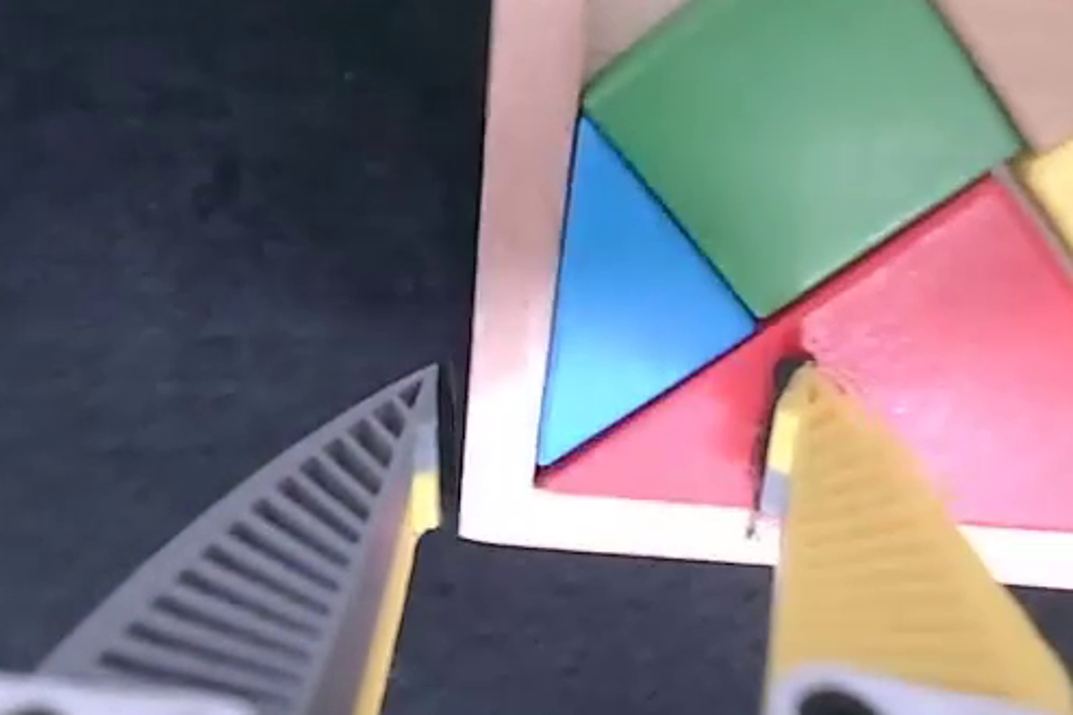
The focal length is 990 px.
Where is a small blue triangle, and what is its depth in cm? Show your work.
Position in the image: (635, 300)
Edge pixels: (558, 291), (752, 315)
Apparent span = sqrt((752 - 558)^2 + (315 - 291)^2) = 195 px
True span ≈ 2.3 cm
Distance = focal length * true span / apparent span = 990 * 2.3 / 195 = 11.7 cm
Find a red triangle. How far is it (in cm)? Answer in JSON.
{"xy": [963, 411], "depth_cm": 12.2}
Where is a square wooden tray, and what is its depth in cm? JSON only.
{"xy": [539, 170], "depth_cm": 11.1}
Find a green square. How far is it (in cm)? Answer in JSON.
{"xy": [802, 105], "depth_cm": 10.7}
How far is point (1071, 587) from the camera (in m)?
0.13
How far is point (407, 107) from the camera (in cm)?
11.4
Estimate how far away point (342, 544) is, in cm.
9.8
